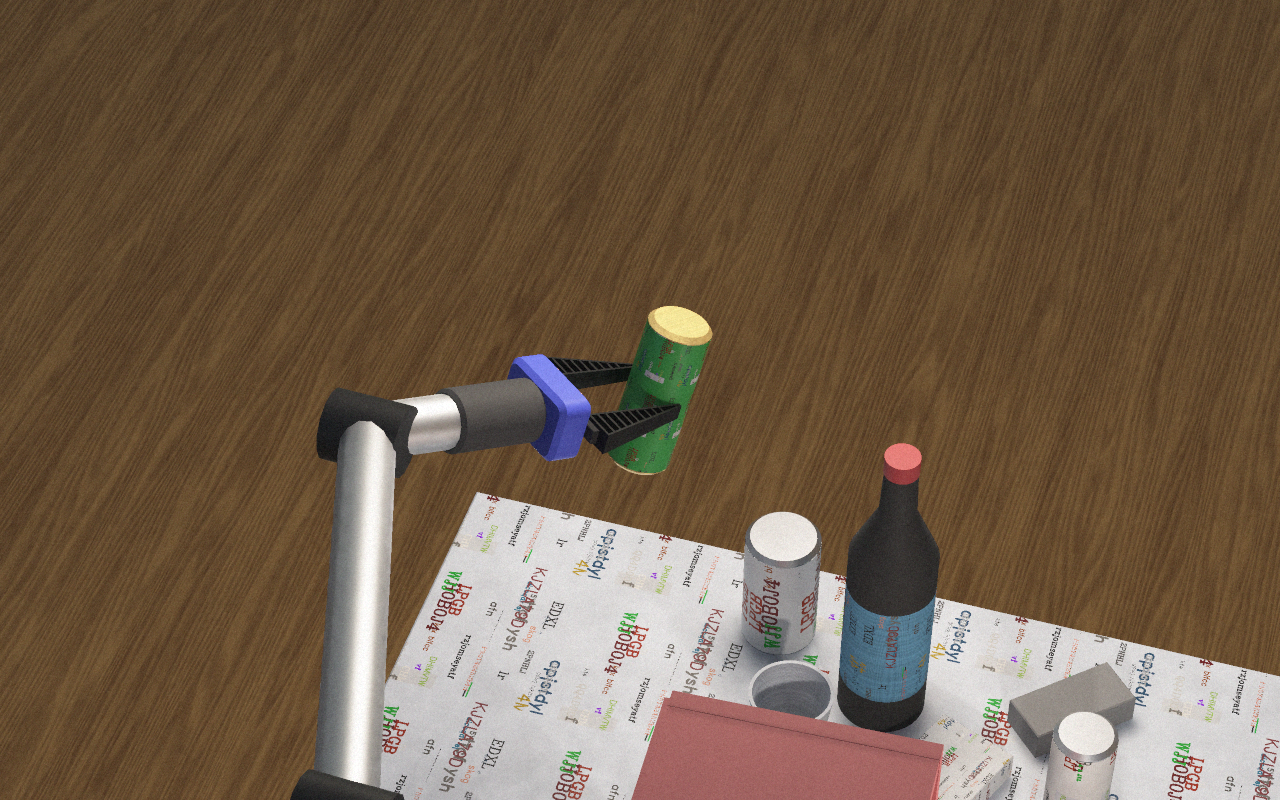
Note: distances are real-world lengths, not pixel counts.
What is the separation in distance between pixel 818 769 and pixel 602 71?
3039 millimetres

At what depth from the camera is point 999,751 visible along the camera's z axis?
275.7 cm

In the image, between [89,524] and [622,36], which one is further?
[622,36]

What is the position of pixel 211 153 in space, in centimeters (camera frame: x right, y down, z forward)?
(-63.1, -36.3, 479.3)

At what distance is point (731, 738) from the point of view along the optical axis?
2007 mm

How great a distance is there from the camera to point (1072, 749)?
262.2cm

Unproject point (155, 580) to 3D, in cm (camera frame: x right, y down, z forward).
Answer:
(-62.4, 23.2, 419.0)

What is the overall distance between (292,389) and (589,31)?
884 mm

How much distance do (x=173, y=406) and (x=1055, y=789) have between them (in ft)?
6.667

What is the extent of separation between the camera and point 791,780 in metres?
1.984

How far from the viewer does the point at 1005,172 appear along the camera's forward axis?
477.7 centimetres

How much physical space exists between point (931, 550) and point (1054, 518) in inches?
64.02

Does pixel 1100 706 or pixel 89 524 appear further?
pixel 89 524

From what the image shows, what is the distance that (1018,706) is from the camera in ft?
9.151

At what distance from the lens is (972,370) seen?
4.479 m

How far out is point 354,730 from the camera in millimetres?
2088

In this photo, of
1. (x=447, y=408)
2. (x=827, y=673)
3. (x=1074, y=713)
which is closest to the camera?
(x=447, y=408)
